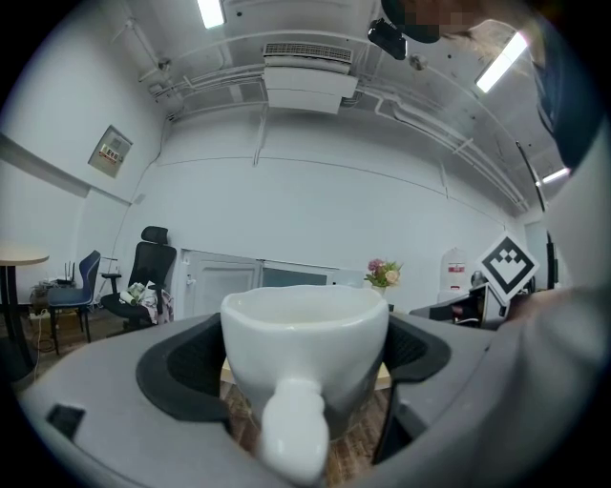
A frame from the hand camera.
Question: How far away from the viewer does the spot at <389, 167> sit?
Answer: Somewhere near 159 centimetres.

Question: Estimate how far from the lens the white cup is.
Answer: It's 5 centimetres away.

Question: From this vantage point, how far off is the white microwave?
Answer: The camera can't see the white microwave from here.

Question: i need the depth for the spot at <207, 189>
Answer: Close to 144 centimetres.

